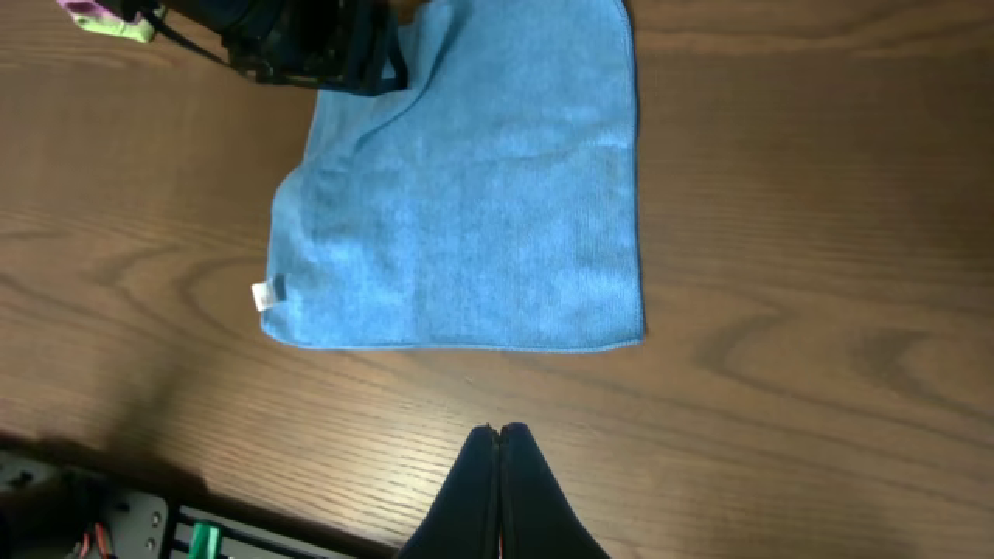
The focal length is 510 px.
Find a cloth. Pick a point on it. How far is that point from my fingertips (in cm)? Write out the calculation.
Where the fingertips would meet: at (491, 462), depth ≈ 9.5 cm
Cloth: at (454, 243), depth ≈ 38.6 cm
Ahead = object depth - fingertip depth = 38.6 - 9.5 = 29.1 cm
Right of the fingertips ≈ -2.9 cm
Down from the fingertips ≈ -6.1 cm
Total distance = sqrt(ahead^2 + right^2 + down^2) = sqrt(29.1^2 + (-2.9)^2 + (-6.1)^2) = 29.9 cm
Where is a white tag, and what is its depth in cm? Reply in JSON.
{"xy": [264, 289], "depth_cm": 41.1}
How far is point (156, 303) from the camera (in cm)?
45.5
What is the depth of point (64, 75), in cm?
53.3
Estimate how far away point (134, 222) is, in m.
0.48
